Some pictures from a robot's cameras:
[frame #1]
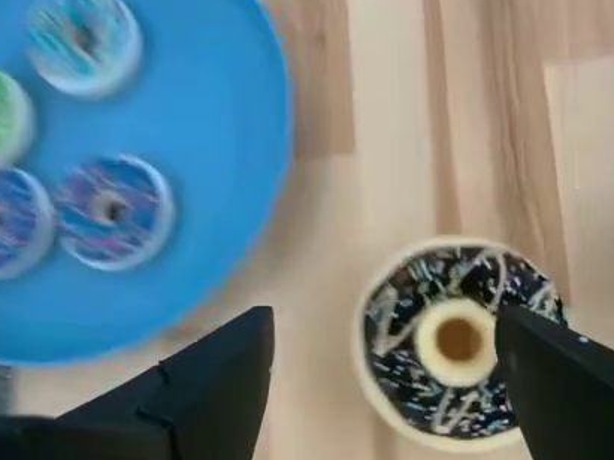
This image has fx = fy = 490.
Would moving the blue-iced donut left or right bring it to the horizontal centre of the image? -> right
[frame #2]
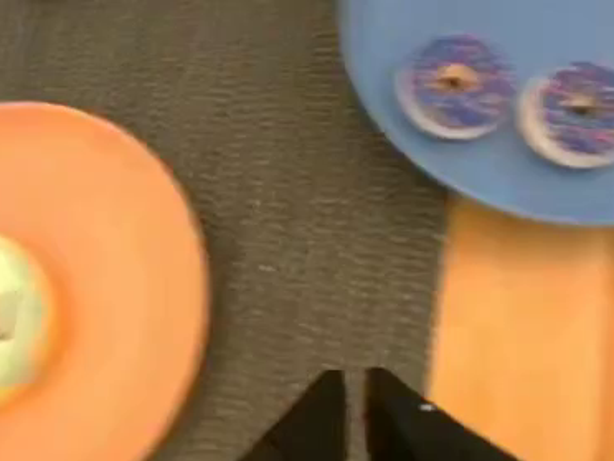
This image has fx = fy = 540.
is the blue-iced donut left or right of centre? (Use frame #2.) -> right
